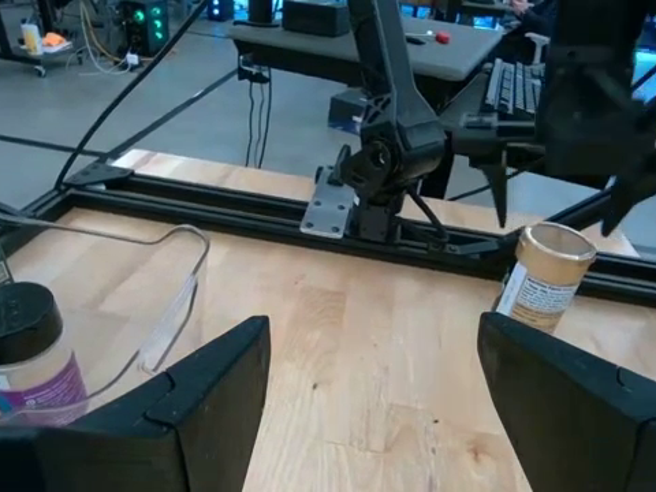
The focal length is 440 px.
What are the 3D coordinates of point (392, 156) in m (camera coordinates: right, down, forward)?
(0.063, -0.087, 0.433)

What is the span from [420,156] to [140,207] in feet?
1.09

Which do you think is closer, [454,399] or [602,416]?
[602,416]

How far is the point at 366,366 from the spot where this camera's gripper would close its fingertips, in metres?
0.28

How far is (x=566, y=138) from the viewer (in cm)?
29.4

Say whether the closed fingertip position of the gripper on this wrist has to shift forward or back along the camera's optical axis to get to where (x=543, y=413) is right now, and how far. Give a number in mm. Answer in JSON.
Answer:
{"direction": "back", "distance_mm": 30}

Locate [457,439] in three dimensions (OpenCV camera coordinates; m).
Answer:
(0.097, 0.145, 0.329)

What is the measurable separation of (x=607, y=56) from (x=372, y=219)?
26.4 centimetres

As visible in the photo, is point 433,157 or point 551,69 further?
point 433,157

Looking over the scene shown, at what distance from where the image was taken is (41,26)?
3635 mm

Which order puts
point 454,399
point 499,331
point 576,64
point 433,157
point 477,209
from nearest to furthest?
point 499,331
point 576,64
point 454,399
point 433,157
point 477,209

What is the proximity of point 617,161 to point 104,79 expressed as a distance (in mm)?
4110

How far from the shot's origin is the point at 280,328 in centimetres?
40.4

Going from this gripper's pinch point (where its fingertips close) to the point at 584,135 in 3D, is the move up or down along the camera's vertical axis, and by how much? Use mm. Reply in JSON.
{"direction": "up", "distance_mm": 93}

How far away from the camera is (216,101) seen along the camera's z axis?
345.9 cm

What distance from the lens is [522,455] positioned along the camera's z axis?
0.285 feet

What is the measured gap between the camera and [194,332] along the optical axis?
365 mm

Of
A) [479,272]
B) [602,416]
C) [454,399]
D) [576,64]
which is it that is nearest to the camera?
[602,416]

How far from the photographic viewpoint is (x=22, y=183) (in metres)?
2.21

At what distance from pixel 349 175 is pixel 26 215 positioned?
348 millimetres

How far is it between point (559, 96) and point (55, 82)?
4.04 metres

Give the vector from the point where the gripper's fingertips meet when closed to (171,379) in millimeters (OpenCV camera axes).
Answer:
(-36, 1, -38)

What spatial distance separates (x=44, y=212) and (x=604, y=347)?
60.7 cm

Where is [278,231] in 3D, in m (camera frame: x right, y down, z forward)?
(-0.058, -0.017, 0.515)

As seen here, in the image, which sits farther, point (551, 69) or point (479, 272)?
point (479, 272)

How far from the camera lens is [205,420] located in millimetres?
67

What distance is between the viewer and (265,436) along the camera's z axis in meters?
0.32
